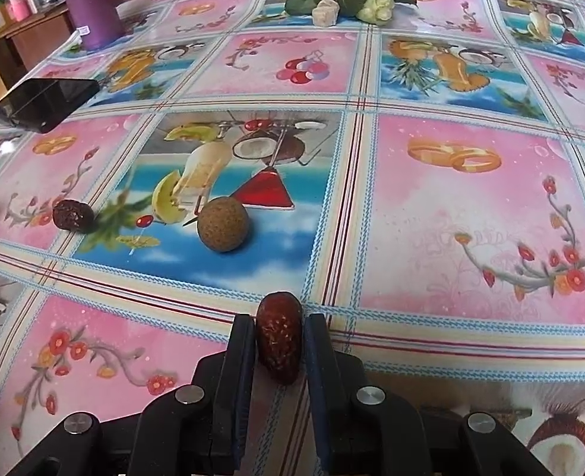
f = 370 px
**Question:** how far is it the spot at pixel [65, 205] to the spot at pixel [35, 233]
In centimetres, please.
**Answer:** That's roughly 4 centimetres.

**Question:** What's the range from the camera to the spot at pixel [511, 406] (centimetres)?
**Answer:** Close to 10 centimetres.

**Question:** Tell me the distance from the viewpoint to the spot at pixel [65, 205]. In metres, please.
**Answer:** Close to 0.17 metres.

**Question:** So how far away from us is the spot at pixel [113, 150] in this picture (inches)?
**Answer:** 9 inches.

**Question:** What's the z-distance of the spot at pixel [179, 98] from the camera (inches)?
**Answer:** 10 inches, roughly.

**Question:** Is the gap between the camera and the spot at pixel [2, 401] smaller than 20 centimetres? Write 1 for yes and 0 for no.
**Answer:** 1

